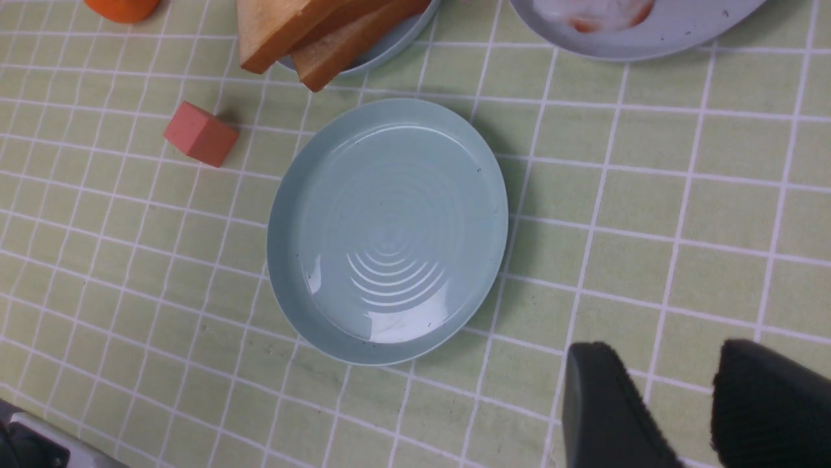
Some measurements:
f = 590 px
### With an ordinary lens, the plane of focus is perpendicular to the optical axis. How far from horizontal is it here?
28 deg

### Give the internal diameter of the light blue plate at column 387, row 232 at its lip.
18 cm

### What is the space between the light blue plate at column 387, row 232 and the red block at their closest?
8 cm

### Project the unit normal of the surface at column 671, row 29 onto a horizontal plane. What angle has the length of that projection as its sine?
1 deg

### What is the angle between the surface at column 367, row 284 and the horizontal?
0 deg

